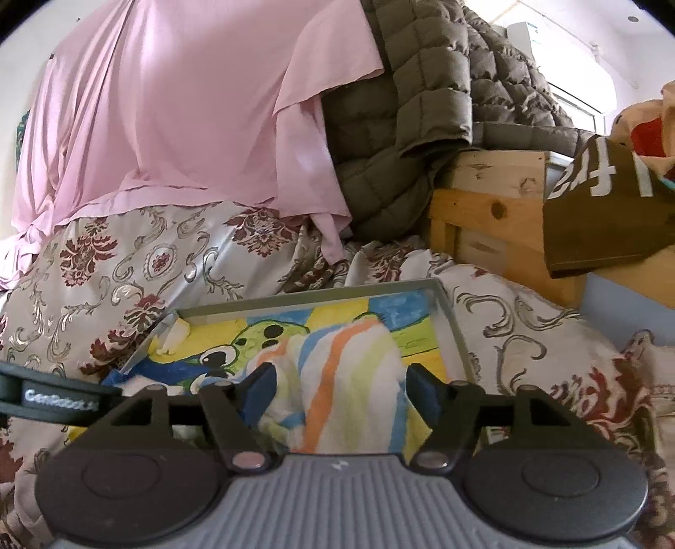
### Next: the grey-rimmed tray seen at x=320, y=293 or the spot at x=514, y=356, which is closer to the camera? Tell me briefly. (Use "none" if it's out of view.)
Should be the spot at x=514, y=356.

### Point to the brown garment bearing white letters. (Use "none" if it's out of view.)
x=603, y=202

